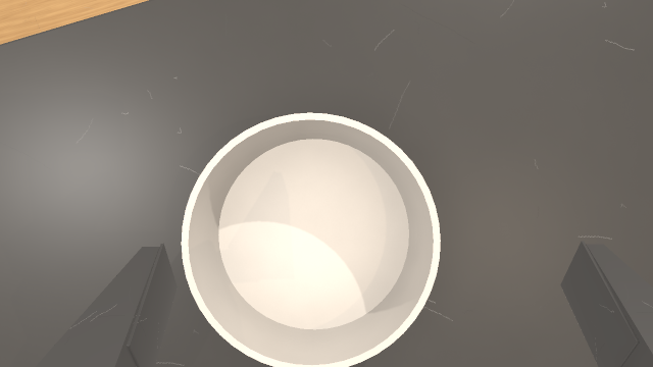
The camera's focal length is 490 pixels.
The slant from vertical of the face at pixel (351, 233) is 90°.
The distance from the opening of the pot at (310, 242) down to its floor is 5 cm.
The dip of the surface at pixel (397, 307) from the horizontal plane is 84°.
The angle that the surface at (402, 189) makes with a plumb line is 8°.
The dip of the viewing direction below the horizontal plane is 89°.
